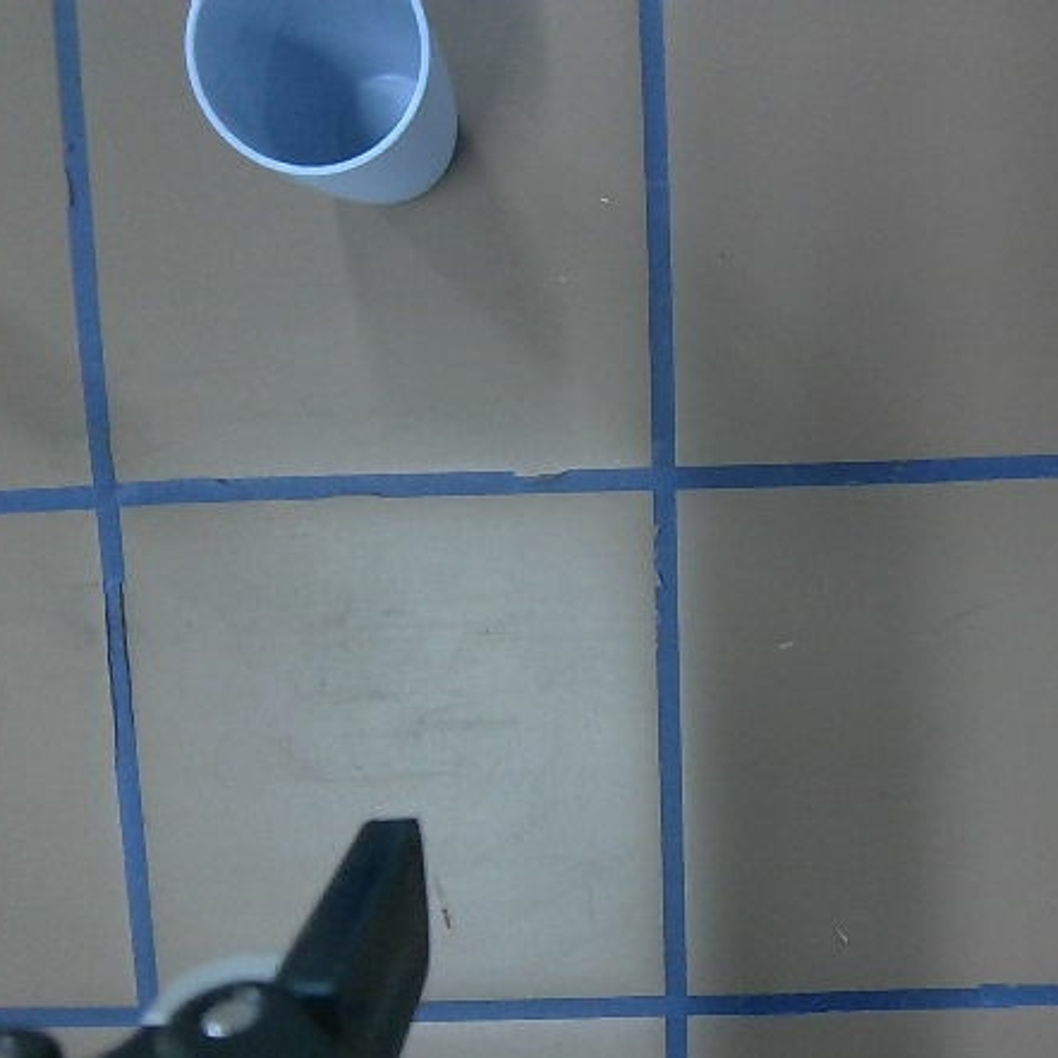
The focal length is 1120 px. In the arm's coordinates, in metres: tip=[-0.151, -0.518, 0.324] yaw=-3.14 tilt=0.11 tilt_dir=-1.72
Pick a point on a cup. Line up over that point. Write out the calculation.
Cup: at (324, 92)
Going straight down, the gripper lands at: (710, 586)
Gap right in the picture ≈ -0.152 m
Gap up in the picture ≈ 0.202 m
Picture right, in the arm's axes = (cos(yaw), sin(yaw)) = (cos(-3.14), sin(-3.14)) = (-1.000, -0.002)
Picture up, in the arm's axes = (-sin(yaw), cos(yaw)) = (0.002, -1.000)
Move = gap right × picture right + gap up × picture up = -0.152 × (-1.000, -0.002) + 0.202 × (0.002, -1.000) = (0.152, -0.202) m
New position = tip + move = (-0.151, -0.518) + (0.152, -0.202) = (0.001, -0.720) m
Distance to move = √(0.152² + (-0.202)²) = 0.253 m
Lined up before the move (within 0.02 m)? 0.253 ≥ 0.02, so no
